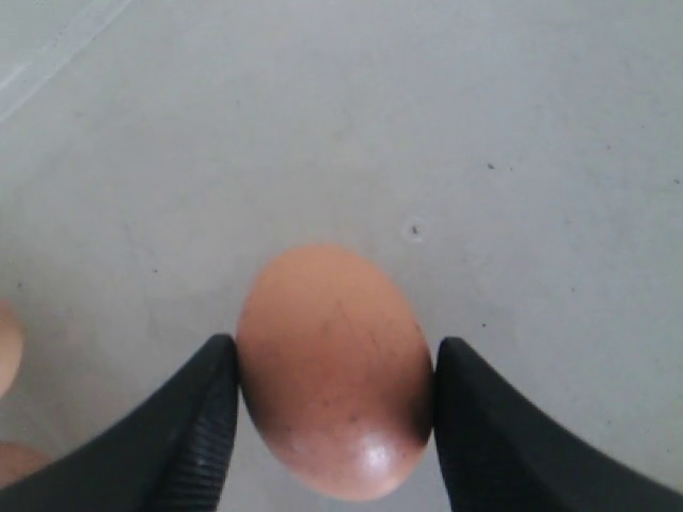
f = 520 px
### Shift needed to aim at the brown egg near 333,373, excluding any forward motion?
0.0 in to the left / 0.4 in up

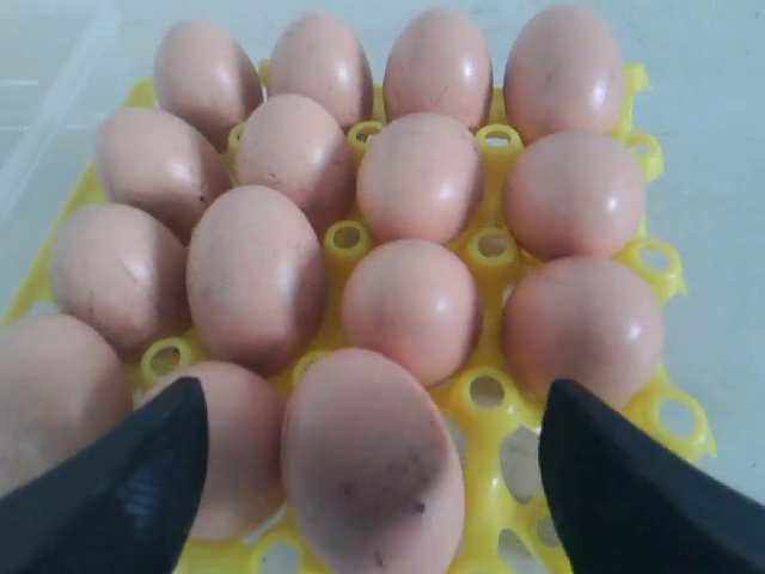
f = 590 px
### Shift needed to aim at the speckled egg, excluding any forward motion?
0.1 in to the left / 0.6 in down

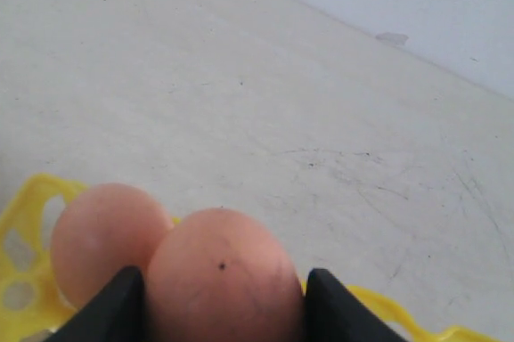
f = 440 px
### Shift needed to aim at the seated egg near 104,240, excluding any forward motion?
1.4 in to the left / 0.3 in up

